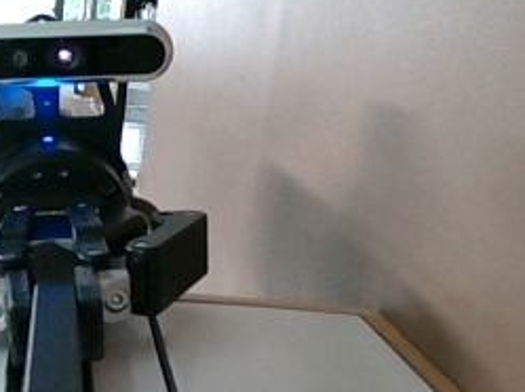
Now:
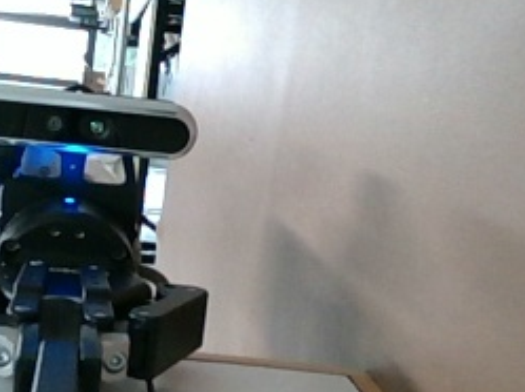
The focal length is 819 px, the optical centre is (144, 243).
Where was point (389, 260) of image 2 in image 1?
[403, 193]
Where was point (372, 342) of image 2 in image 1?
[386, 279]
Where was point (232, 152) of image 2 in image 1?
[221, 94]
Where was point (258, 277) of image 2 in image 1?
[251, 220]
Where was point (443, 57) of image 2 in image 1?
out of view
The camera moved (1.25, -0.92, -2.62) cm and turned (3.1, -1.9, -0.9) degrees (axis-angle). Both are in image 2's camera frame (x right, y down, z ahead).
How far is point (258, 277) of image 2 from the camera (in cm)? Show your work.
Same point in image 1: (251, 220)
Lens distortion: small
Without the rotation = (251, 220) rotated by (-3.1, 1.9, 0.9) degrees = (279, 266)
Shift in x = 279 - 258 = 21 px
Pixels from centre = 279 - 144 = 135 px
Depth = (focal length · move right - pixels from centre · move ahead) / shift = (819 · 1.25 - 135 · (-2.62)) / 21 = (1023.75 - (-353.7)) / 21 = 1377.45 / 21 = 65.6 cm
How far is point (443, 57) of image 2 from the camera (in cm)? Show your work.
Same point in image 1: out of view, so can't triangulate
Depth by eye ≈ 35.5 cm
